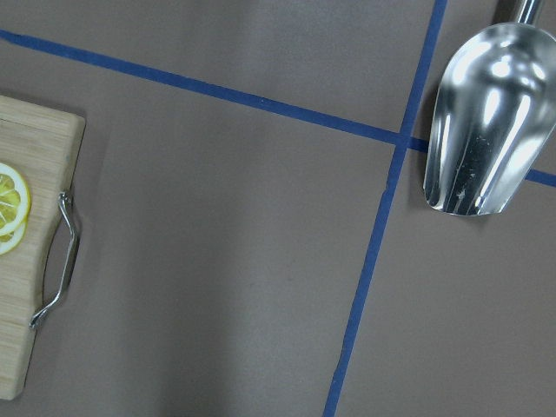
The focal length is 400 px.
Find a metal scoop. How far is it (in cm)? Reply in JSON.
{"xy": [487, 122], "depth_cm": 31.9}
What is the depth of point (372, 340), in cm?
35.2
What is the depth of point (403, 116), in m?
0.344
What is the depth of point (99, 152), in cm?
33.9
